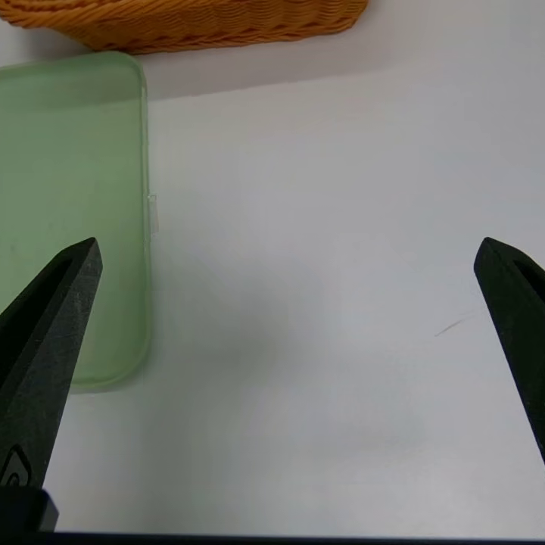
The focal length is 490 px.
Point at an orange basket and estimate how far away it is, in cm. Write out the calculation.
Pixel: (127, 25)
Endpoints: (21, 26), (350, 26)
Apparent span = 350 - 21 = 329 px
Real span ≈ 24.2 cm
Depth = focal length × real span / apparent span = 490 × 24.2 / 329 = 36.0 cm
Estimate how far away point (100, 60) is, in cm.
40.7
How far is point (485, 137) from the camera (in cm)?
35.8
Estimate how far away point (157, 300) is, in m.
0.35
